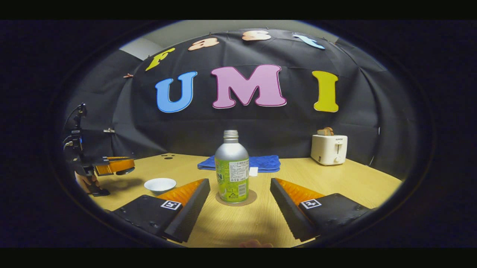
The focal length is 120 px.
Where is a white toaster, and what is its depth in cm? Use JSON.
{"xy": [328, 145], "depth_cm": 37.1}
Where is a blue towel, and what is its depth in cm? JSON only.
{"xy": [267, 163], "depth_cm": 48.5}
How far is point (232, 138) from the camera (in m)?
0.23
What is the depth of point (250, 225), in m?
0.15
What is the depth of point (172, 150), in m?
0.66
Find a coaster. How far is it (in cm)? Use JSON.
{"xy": [252, 194], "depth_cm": 27.1}
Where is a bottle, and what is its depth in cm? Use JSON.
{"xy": [232, 168], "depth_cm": 21.5}
